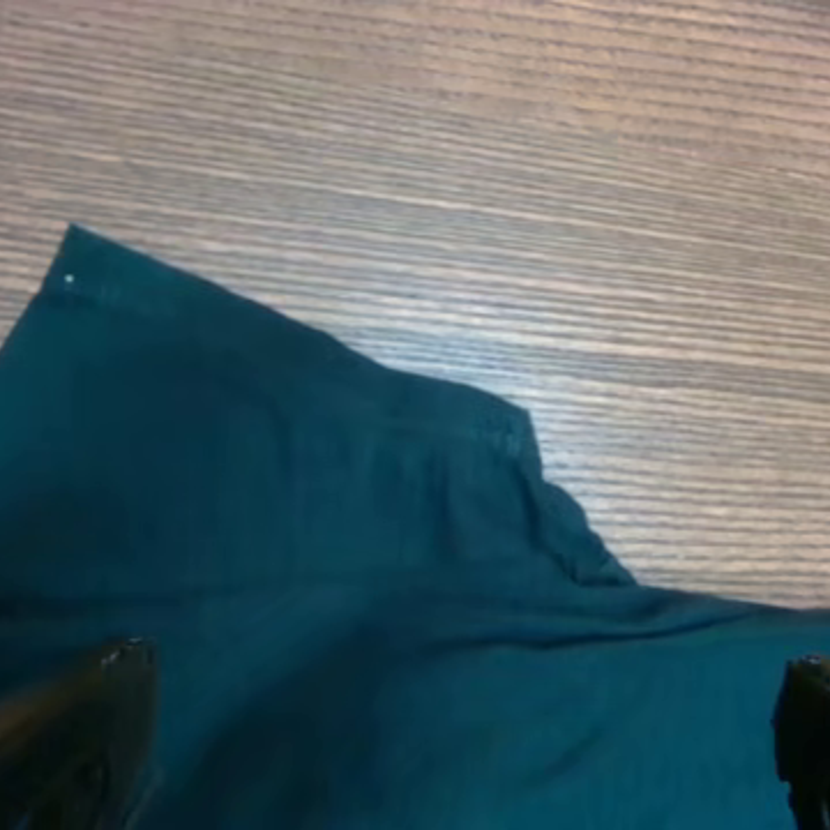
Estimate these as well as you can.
I need to know whether the dark garment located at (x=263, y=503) is less than 200 mm from the hand's fingertips.
A) No B) Yes
B)
